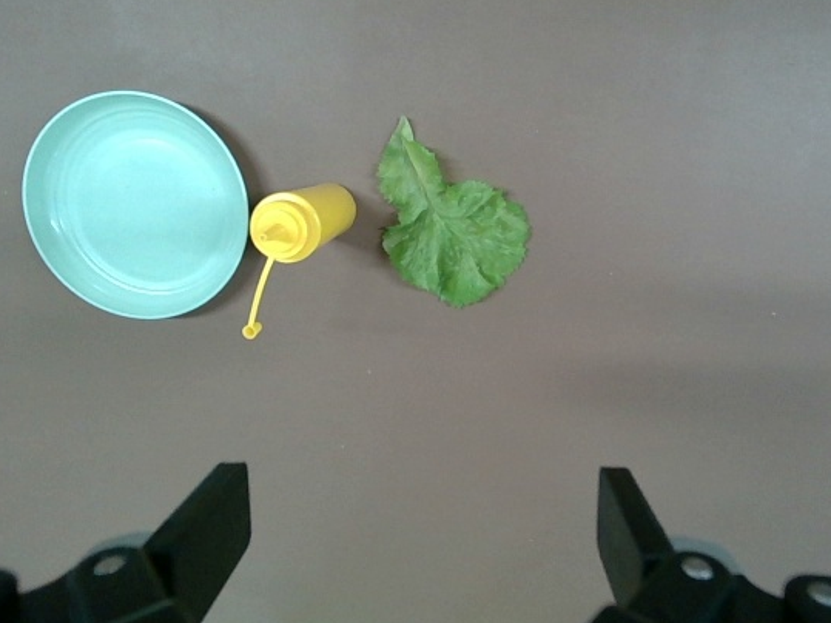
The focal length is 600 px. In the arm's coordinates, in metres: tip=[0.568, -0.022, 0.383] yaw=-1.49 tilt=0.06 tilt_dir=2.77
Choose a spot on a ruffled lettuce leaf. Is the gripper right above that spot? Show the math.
Ruffled lettuce leaf: at (454, 227)
Spot straight below the gripper: (462, 259)
Offset right in the picture ≈ -0.007 m
Offset up in the picture ≈ 0.028 m
Picture right, in the arm's axes = (cos(yaw), sin(yaw)) = (cos(-1.49), sin(-1.49)) = (0.081, -0.997)
Picture up, in the arm's axes = (-sin(yaw), cos(yaw)) = (0.997, 0.081)
Move = offset right × picture right + offset up × picture up = -0.007 × (0.081, -0.997) + 0.028 × (0.997, 0.081) = (0.027, 0.009) m
New position = tip + move = (0.568, -0.022) + (0.027, 0.009) = (0.595, -0.013) m
Distance to move = √(0.027² + 0.009²) = 0.028 m
Lined up (within 0.02 m)? 0.028 ≥ 0.02, so no
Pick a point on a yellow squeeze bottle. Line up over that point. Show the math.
Yellow squeeze bottle: at (302, 221)
Spot straight below the gripper: (462, 259)
Offset right in the picture ≈ -0.100 m
Offset up in the picture ≈ 0.048 m
Picture right, in the arm's axes = (cos(yaw), sin(yaw)) = (cos(-1.49), sin(-1.49)) = (0.081, -0.997)
Picture up, in the arm's axes = (-sin(yaw), cos(yaw)) = (0.997, 0.081)
Move = offset right × picture right + offset up × picture up = -0.100 × (0.081, -0.997) + 0.048 × (0.997, 0.081) = (0.040, 0.104) m
New position = tip + move = (0.568, -0.022) + (0.040, 0.104) = (0.608, 0.082) m
Distance to move = √(0.040² + 0.104²) = 0.111 m
Lined up already (within 0.02 m)? 0.111 ≥ 0.02, so no
